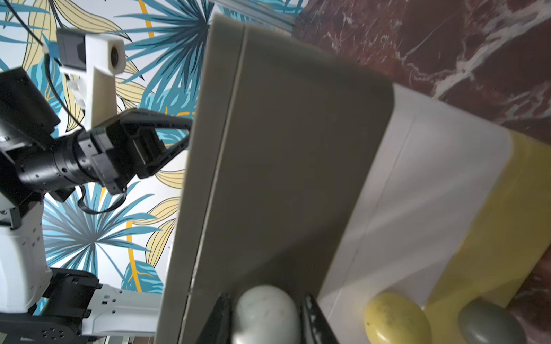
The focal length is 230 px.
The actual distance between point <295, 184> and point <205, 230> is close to 3.8 cm.
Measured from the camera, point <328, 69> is 8.2 cm away.
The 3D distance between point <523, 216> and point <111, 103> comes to 34.1 cm.
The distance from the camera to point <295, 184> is 9.0 cm.
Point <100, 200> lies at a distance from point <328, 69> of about 81.0 cm.
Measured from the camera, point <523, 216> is 13.0 cm away.
